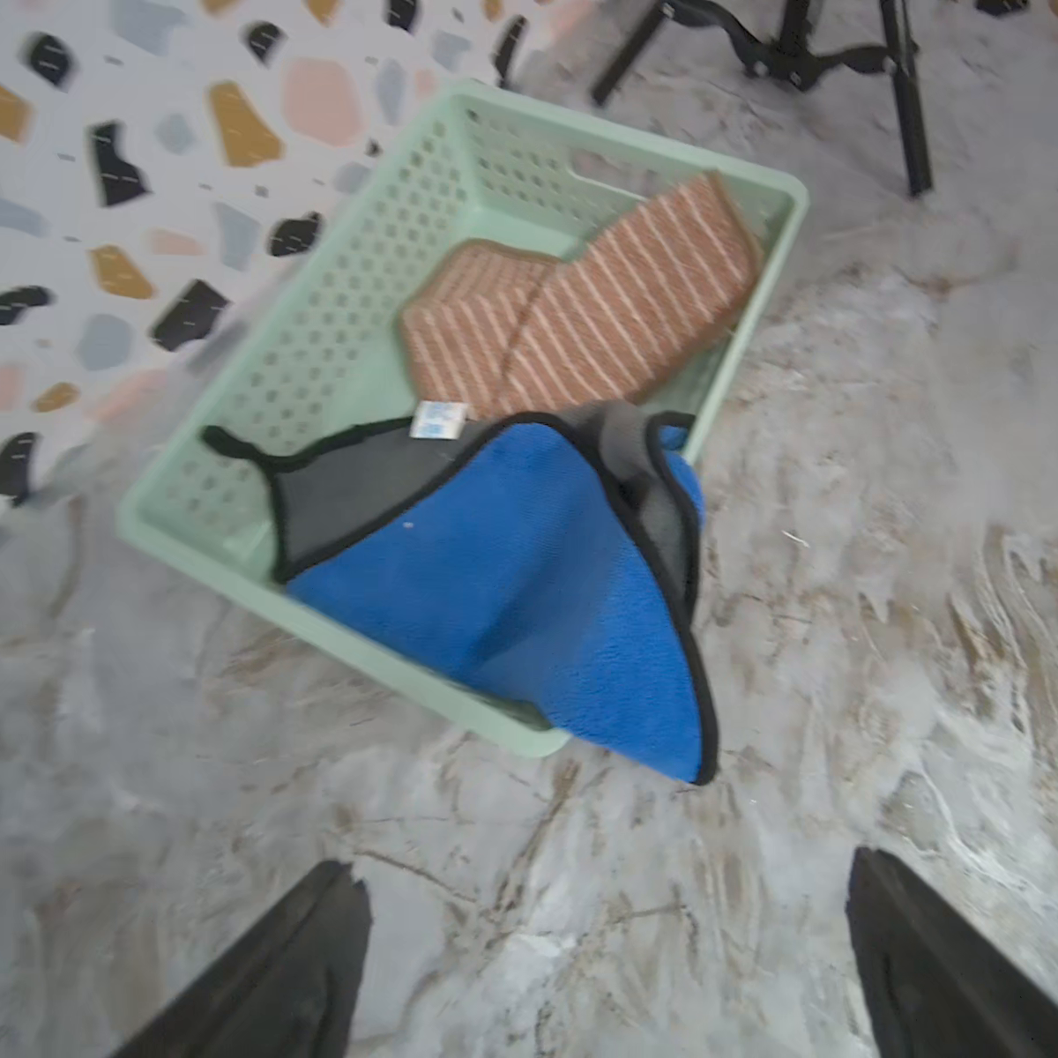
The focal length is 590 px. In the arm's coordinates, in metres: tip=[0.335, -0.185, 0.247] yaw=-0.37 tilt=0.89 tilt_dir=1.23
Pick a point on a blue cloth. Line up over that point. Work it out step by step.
Blue cloth: at (503, 582)
Spot straight below the gripper: (632, 839)
Gap right in the picture: about -0.073 m
Gap up in the picture: about 0.129 m
Picture right, in the arm's axes = (cos(yaw), sin(yaw)) = (cos(-0.37), sin(-0.37)) = (0.932, -0.362)
Picture up, in the arm's axes = (-sin(yaw), cos(yaw)) = (0.362, 0.932)
Move = gap right * picture right + gap up * picture up = -0.073 * (0.932, -0.362) + 0.129 * (0.362, 0.932) = (-0.021, 0.147) m
Target = tip + move = (0.335, -0.185) + (-0.021, 0.147) = (0.314, -0.038) m
Distance to move = sqrt((-0.021)^2 + 0.147^2) = 0.148 m
Lined up to begin with (within 0.02 m)? 0.148 >= 0.02, so no
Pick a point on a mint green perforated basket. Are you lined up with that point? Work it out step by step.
Mint green perforated basket: at (515, 170)
Spot straight below the gripper: (632, 839)
Gap right in the picture: about -0.073 m
Gap up in the picture: about 0.403 m
Picture right, in the arm's axes = (cos(yaw), sin(yaw)) = (cos(-0.37), sin(-0.37)) = (0.932, -0.362)
Picture up, in the arm's axes = (-sin(yaw), cos(yaw)) = (0.362, 0.932)
Move = gap right * picture right + gap up * picture up = -0.073 * (0.932, -0.362) + 0.403 * (0.362, 0.932) = (0.078, 0.402) m
Target = tip + move = (0.335, -0.185) + (0.078, 0.402) = (0.413, 0.217) m
Distance to move = sqrt(0.078^2 + 0.402^2) = 0.409 m
Lined up (within 0.02 m)? 0.409 >= 0.02, so no
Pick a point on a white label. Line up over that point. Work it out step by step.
White label: at (438, 420)
Spot straight below the gripper: (632, 839)
Gap right in the picture: about -0.116 m
Gap up in the picture: about 0.223 m
Picture right, in the arm's axes = (cos(yaw), sin(yaw)) = (cos(-0.37), sin(-0.37)) = (0.932, -0.362)
Picture up, in the arm's axes = (-sin(yaw), cos(yaw)) = (0.362, 0.932)
Move = gap right * picture right + gap up * picture up = -0.116 * (0.932, -0.362) + 0.223 * (0.362, 0.932) = (-0.027, 0.250) m
Target = tip + move = (0.335, -0.185) + (-0.027, 0.250) = (0.308, 0.065) m
Distance to move = sqrt((-0.027)^2 + 0.250^2) = 0.251 m
Lined up to begin with (within 0.02 m)? 0.251 >= 0.02, so no
